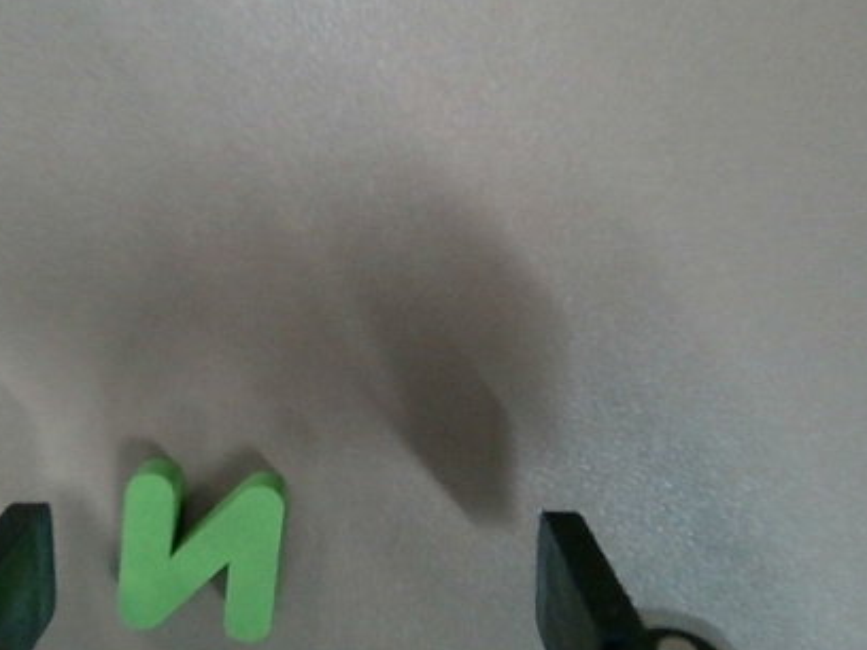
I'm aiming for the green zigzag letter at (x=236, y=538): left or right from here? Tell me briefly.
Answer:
The green zigzag letter at (x=236, y=538) lies to the gripper's left.
